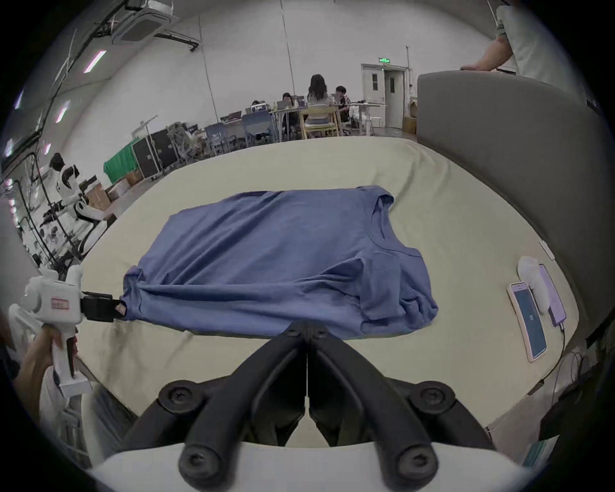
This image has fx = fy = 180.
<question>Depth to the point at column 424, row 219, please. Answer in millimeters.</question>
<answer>Around 358 mm</answer>
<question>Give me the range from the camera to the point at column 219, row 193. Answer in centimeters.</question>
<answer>Around 58.3 cm</answer>
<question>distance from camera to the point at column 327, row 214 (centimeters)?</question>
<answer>Around 38.4 cm</answer>
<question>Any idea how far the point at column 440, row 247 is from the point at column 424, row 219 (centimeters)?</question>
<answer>Around 8.9 cm</answer>
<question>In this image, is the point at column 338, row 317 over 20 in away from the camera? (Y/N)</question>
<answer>N</answer>
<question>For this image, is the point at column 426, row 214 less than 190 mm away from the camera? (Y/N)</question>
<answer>N</answer>
